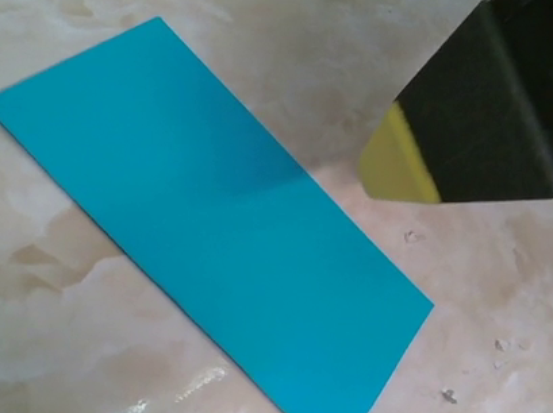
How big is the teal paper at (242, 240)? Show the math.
Actual size ≈ 19.2 cm
Endpoints: (70, 60), (382, 387)
Size in the image = √((382 − 70)² + (387 − 60)²) = 452 px
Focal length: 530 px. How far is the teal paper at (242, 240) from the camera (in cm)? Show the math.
Distance = focal length × actual size / size in the image = 530 × 19.2 / 452 = 22.5 cm
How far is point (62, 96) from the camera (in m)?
0.21
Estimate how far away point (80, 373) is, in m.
0.18
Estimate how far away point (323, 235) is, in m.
0.25
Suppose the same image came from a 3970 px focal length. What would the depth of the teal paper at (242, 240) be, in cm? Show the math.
Distance = focal length × actual size / size in the image = 3970 × 19.2 / 452 = 168.6 cm
